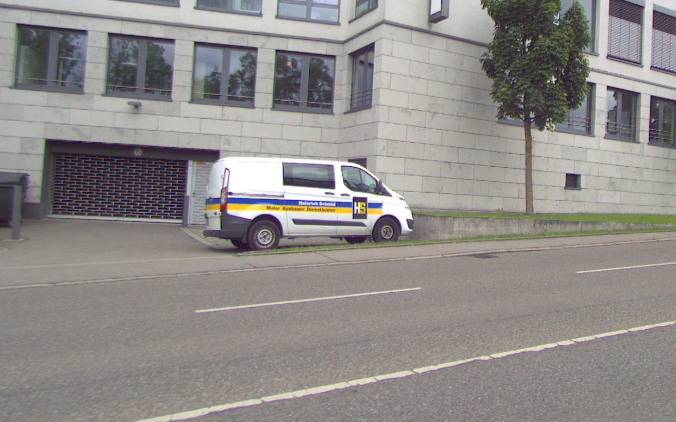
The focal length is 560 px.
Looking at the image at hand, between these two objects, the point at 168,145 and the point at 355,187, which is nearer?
the point at 355,187

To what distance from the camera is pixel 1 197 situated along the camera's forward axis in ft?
55.9

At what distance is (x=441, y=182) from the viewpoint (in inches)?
714

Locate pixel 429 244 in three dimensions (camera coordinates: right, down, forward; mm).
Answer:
(2001, 706, 12161)

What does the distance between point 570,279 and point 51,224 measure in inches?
583

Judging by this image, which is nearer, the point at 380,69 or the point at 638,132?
the point at 380,69

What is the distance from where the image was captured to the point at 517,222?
14.9 meters

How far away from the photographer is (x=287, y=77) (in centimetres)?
2097

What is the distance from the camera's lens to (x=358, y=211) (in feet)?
42.9

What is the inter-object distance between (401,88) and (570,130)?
7.59m

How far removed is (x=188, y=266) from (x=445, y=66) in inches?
447

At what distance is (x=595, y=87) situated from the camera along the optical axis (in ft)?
68.0

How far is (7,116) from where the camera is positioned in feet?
62.7

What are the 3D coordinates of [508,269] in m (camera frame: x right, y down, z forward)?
(2.80, 0.93, 8.97)

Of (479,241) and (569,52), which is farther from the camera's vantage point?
(569,52)

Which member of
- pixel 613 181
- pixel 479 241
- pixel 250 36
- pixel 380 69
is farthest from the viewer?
pixel 613 181

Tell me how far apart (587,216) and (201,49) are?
1527 centimetres

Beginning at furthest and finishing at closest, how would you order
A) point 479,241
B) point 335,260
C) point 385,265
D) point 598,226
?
point 598,226 > point 479,241 > point 335,260 > point 385,265

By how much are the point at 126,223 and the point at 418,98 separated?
9642 millimetres

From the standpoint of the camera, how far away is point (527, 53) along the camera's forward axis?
15.7 metres

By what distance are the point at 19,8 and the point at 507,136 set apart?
16.5m

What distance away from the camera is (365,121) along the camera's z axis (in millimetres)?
17630

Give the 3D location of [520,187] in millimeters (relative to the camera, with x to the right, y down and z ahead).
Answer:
(6561, -771, 19512)
